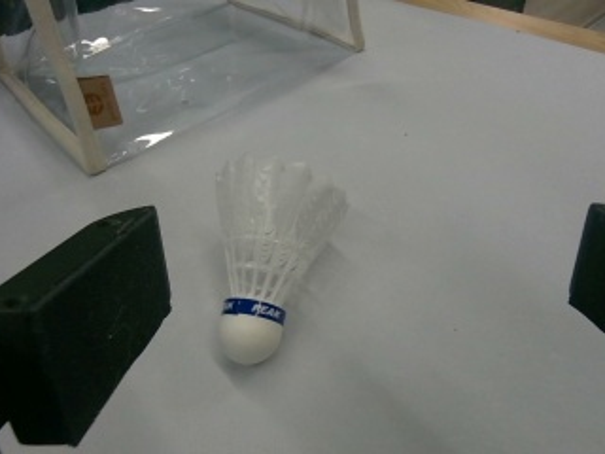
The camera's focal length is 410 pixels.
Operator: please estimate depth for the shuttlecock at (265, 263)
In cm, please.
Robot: 17.0
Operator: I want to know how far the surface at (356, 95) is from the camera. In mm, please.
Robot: 316
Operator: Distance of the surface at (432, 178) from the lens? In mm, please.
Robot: 242
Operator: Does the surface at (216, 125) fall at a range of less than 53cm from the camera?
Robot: yes
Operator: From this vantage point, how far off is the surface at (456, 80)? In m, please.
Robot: 0.317
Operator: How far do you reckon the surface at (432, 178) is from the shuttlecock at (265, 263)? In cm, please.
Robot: 12.6
